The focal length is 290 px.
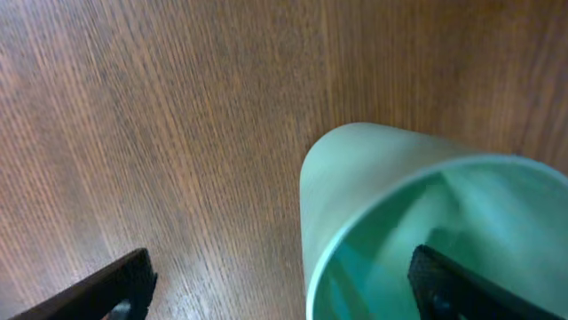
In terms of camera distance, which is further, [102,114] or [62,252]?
[62,252]

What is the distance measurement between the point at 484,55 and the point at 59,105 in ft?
0.66

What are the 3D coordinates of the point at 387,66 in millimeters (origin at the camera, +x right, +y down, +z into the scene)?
(48, -45, 136)

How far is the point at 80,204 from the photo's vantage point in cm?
14.6

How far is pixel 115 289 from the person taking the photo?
0.245 feet

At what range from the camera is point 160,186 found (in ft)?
0.48

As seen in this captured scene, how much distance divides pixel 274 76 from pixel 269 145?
0.03 m

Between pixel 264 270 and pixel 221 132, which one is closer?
pixel 221 132

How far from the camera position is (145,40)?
124 mm

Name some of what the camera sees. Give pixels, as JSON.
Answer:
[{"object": "mint-green plastic cup", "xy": [382, 204]}]

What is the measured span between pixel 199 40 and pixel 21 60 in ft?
0.25

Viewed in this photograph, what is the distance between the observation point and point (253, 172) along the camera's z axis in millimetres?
148

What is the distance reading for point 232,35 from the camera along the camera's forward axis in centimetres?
12.6

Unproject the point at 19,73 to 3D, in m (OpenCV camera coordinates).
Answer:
(-0.115, -0.038, 0.124)

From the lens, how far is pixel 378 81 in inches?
5.43

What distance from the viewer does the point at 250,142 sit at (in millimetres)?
143

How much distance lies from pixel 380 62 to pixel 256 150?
0.239 feet
